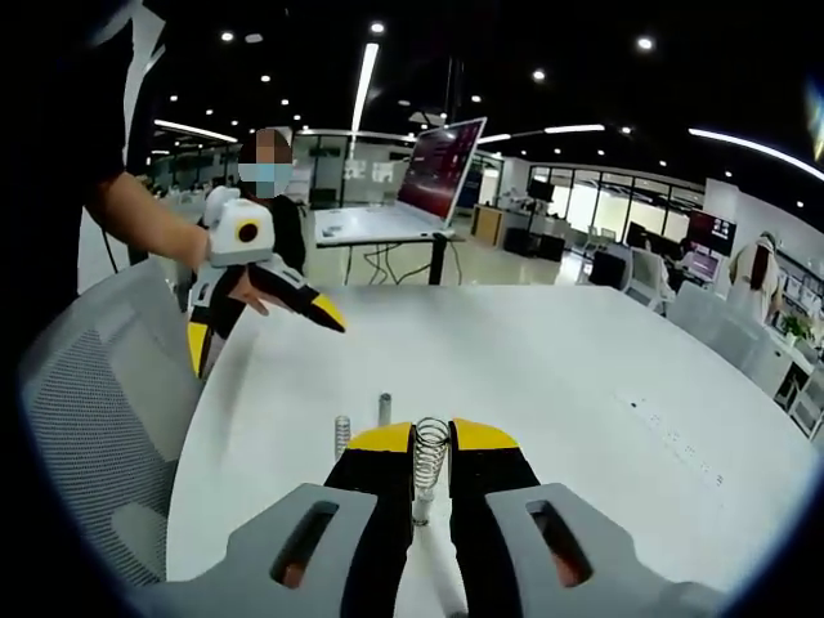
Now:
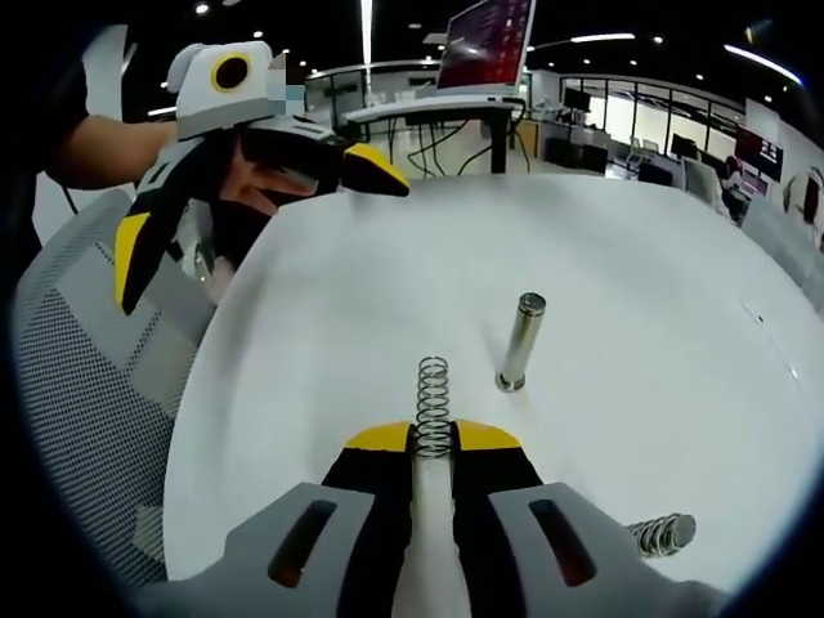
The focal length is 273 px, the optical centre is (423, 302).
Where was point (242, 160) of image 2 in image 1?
[248, 281]
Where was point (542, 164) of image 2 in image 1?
[500, 252]
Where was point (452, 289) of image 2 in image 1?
[368, 386]
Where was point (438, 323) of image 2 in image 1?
[355, 406]
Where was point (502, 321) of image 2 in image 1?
[393, 409]
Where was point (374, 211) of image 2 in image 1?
hidden
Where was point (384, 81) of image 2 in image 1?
[366, 150]
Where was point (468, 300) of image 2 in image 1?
[376, 394]
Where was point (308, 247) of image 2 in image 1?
[279, 337]
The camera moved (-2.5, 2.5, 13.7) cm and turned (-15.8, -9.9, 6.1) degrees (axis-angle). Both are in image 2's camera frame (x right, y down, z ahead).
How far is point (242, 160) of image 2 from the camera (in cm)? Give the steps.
In image 1: (248, 281)
Lens distortion: too large to triangulate
Estimated depth ≈ 15.9 cm
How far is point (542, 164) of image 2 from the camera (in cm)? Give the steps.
In image 1: (500, 252)
Lens distortion: too large to triangulate
Estimated depth ≈ 386.9 cm
